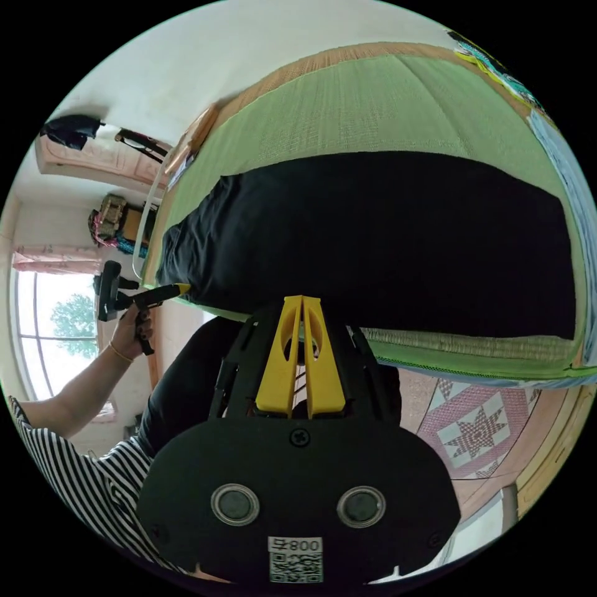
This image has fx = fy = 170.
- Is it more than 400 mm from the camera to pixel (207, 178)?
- Yep.
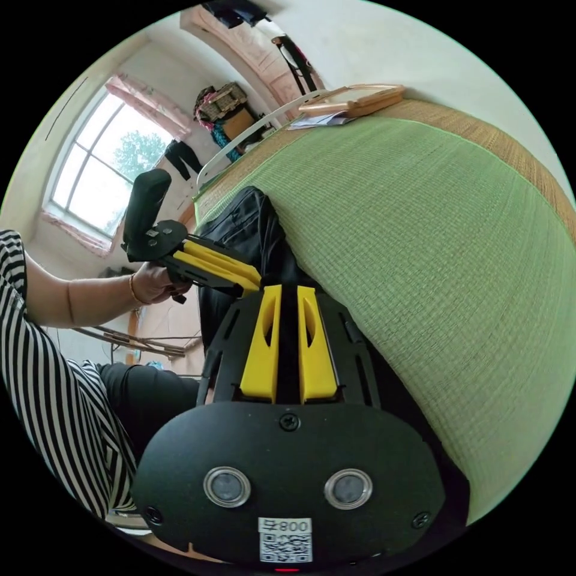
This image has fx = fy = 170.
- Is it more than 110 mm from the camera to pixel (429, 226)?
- Yep.
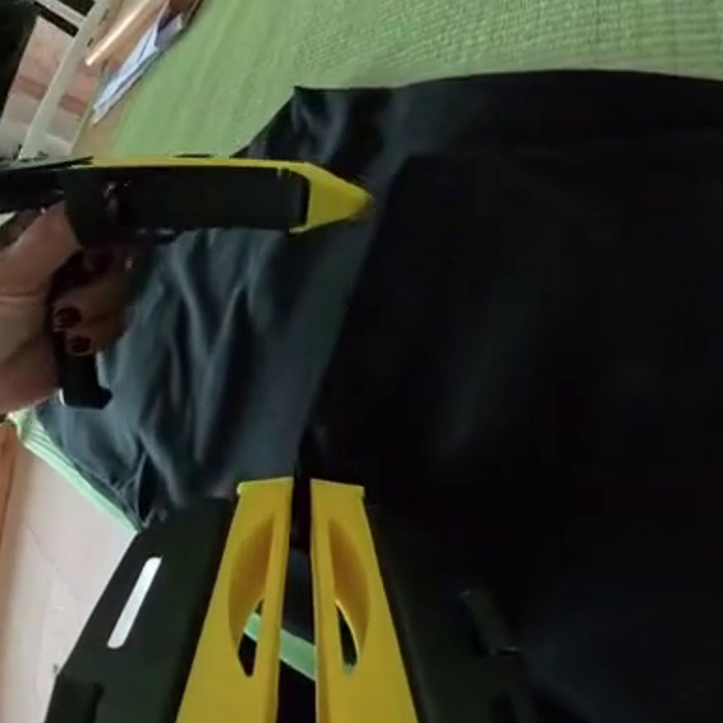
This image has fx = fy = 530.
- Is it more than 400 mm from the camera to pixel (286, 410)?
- Nope.
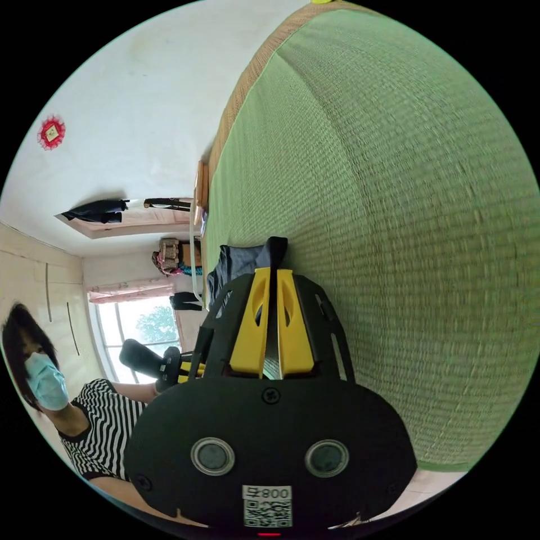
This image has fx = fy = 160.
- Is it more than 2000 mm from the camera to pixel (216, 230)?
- Nope.
